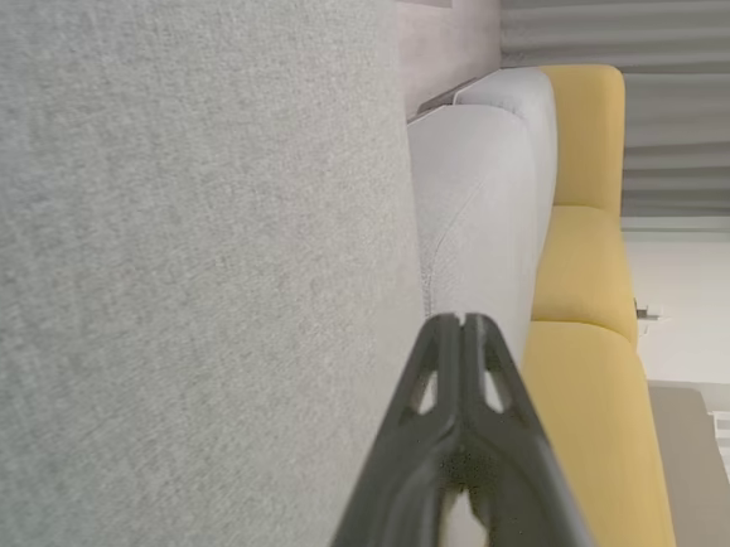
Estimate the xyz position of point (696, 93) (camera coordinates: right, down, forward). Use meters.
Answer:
(1.842, -1.011, 3.214)

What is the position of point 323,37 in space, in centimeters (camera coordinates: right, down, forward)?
(-1.7, -10.3, 27.6)

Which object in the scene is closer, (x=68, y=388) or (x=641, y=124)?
(x=68, y=388)

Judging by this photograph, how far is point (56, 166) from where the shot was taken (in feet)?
0.48

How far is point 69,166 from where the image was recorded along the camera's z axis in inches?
5.86

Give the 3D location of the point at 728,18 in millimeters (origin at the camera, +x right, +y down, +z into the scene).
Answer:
(1919, -1369, 3029)

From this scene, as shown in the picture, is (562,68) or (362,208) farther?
(562,68)

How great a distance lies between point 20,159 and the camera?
138 millimetres

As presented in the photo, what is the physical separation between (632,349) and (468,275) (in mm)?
1079

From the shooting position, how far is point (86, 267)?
152mm

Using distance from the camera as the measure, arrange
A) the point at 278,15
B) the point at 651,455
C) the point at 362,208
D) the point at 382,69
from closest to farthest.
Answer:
1. the point at 278,15
2. the point at 362,208
3. the point at 382,69
4. the point at 651,455

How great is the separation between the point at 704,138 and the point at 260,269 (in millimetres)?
3724

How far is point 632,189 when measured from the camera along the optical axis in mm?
3514

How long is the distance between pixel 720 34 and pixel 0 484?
3.78 m

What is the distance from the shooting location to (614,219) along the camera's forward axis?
2.66 m

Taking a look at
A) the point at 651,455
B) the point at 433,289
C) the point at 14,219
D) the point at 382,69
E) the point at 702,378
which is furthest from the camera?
the point at 702,378

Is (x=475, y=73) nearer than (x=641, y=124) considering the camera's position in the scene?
Yes

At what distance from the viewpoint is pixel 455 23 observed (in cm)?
227.1

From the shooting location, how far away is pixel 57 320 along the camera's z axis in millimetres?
145

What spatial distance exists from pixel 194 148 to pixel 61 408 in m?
0.08

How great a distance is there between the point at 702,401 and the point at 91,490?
6.869 feet

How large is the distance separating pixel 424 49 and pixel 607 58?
193.2cm

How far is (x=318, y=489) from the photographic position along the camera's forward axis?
10.16 inches
